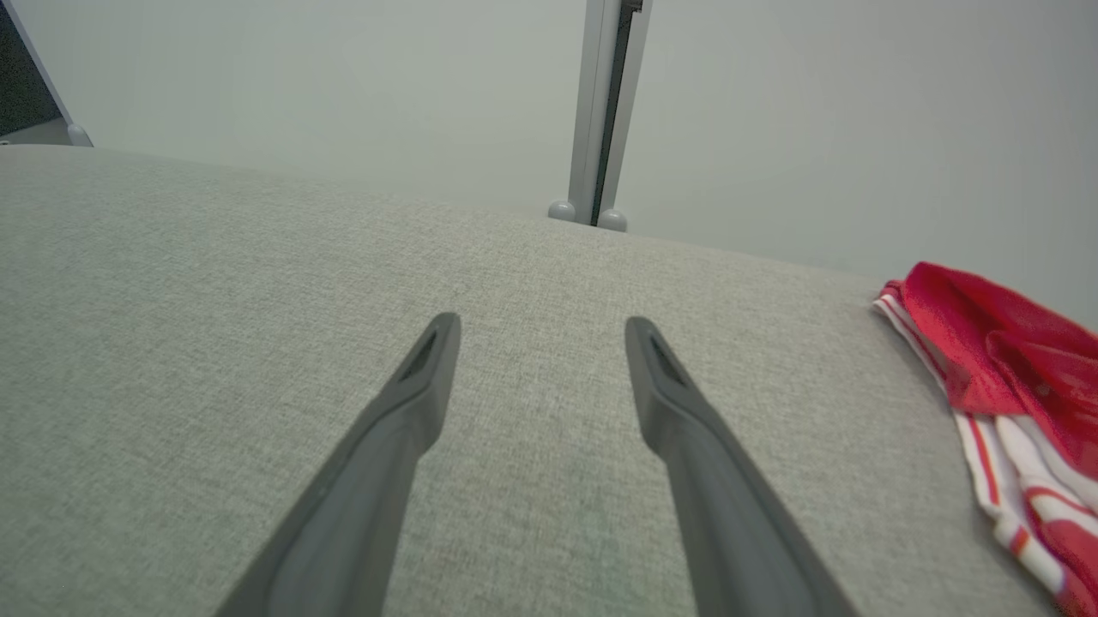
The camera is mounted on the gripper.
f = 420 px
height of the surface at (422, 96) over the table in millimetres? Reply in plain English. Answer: It's 0 mm up.
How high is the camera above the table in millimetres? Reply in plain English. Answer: The camera is at 122 mm.
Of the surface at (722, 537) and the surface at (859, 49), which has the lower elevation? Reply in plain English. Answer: The surface at (722, 537) is lower.
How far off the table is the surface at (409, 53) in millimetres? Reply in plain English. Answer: Its height is 47 mm.
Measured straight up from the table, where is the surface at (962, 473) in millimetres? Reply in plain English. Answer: Its height is 0 mm.
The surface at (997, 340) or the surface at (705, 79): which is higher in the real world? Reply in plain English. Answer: It's the surface at (705, 79).
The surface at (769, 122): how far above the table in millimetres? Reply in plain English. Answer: Its height is 28 mm.
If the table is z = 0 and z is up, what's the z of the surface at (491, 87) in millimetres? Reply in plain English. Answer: It's 20 mm up.
